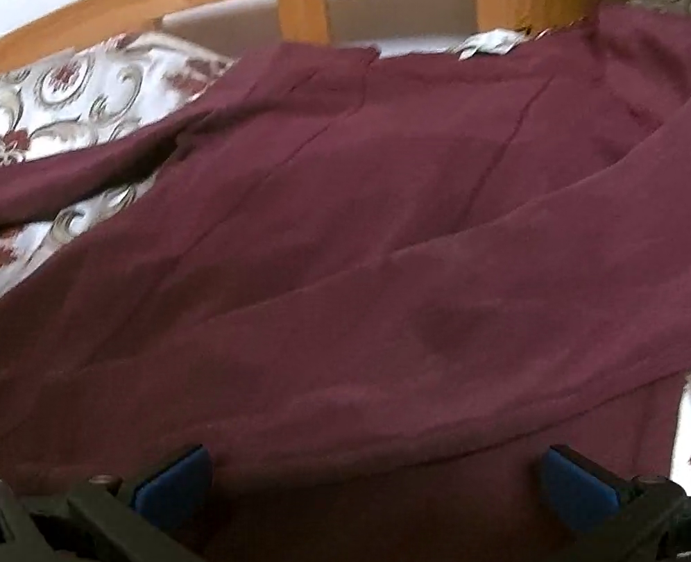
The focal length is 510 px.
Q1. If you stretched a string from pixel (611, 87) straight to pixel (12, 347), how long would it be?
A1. Around 15.2 inches

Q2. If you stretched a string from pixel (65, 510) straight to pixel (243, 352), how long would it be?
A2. Around 5.4 inches

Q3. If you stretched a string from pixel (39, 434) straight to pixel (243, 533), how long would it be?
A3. Around 4.6 inches

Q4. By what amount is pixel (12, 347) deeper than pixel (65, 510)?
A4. Around 6.5 inches

